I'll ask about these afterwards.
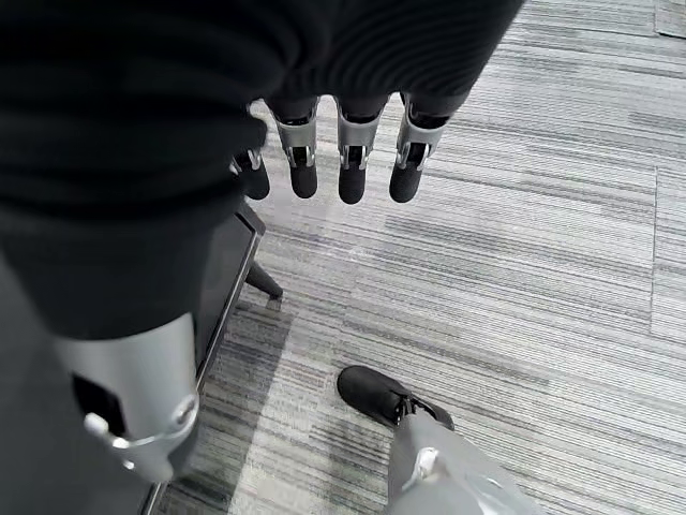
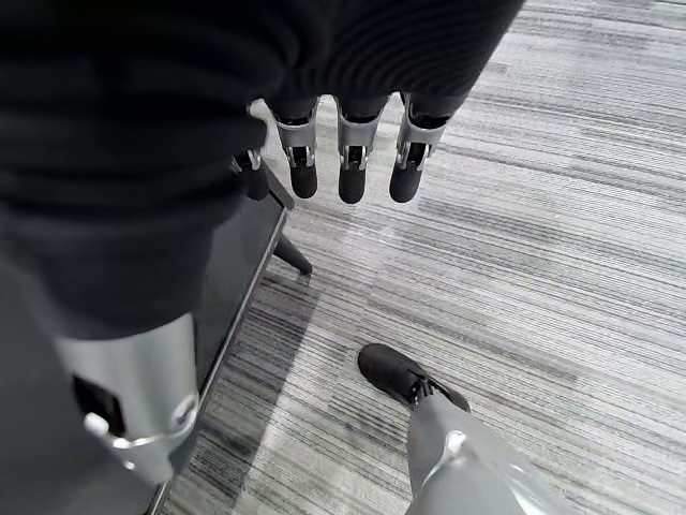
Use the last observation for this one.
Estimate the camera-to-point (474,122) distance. about 25.5 inches
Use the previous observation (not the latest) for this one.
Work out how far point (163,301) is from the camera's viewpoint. about 2.6 inches
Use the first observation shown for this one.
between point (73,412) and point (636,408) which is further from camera point (636,408)
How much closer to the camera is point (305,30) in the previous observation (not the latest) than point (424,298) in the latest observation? 20.5 inches
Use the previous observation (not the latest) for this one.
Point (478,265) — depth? about 23.0 inches
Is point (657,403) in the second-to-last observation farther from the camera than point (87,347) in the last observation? yes
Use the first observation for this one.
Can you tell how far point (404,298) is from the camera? about 23.0 inches
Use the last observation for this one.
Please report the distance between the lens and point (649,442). about 17.9 inches
